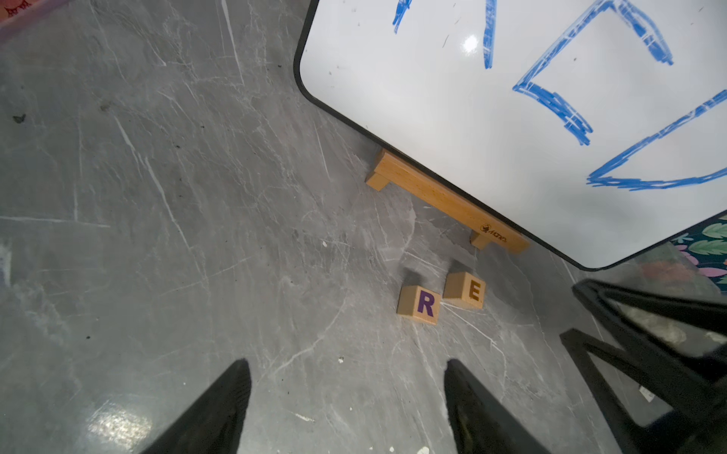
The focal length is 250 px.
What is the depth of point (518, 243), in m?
0.278
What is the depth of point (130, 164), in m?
0.213
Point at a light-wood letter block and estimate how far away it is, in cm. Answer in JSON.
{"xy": [417, 300], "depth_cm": 24.7}
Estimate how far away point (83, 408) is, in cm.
17.1
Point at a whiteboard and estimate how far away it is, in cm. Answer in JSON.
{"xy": [556, 103], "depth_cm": 20.4}
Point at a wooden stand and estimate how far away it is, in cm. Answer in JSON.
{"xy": [395, 171], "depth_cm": 24.1}
